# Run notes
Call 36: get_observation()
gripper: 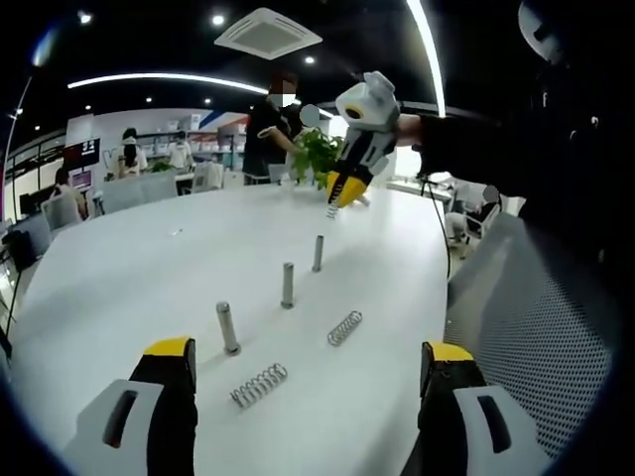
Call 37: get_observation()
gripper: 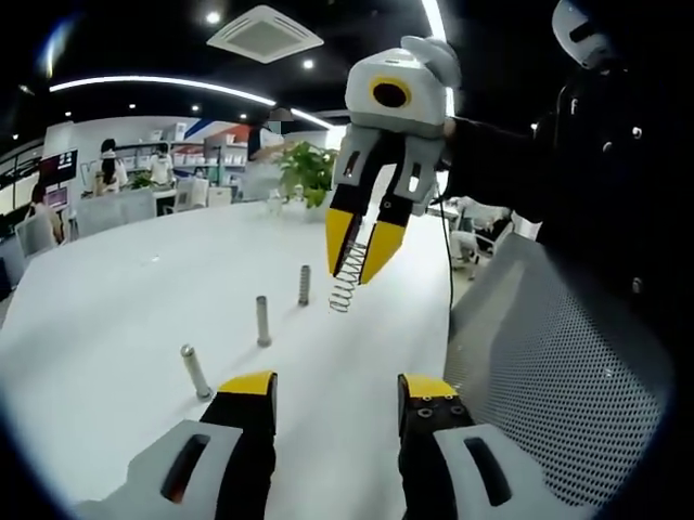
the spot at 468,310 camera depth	0.305 metres
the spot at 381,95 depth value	0.127 metres
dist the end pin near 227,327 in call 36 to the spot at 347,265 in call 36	0.251 metres
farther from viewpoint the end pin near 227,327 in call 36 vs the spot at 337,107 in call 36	the spot at 337,107 in call 36
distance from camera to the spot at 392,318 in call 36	0.242 metres
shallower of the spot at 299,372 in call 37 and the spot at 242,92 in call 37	the spot at 299,372 in call 37
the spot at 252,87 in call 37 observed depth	3.052 metres
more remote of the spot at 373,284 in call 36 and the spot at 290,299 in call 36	the spot at 373,284 in call 36
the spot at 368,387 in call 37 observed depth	0.199 metres
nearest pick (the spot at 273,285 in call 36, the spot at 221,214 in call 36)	the spot at 273,285 in call 36
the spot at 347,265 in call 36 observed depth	0.371 metres
